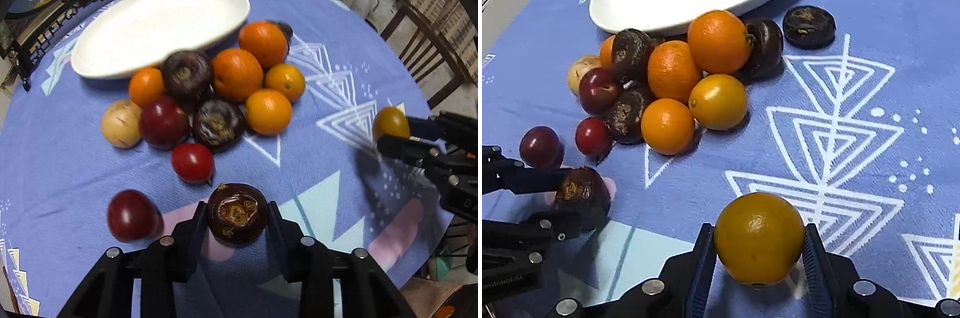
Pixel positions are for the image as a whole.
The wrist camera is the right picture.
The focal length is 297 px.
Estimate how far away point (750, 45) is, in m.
0.18
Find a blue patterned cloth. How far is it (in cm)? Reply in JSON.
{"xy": [927, 46], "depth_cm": 19.9}
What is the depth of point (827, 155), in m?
0.17
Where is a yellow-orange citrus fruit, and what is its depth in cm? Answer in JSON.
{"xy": [760, 239], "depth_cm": 9.8}
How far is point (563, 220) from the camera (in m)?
0.14
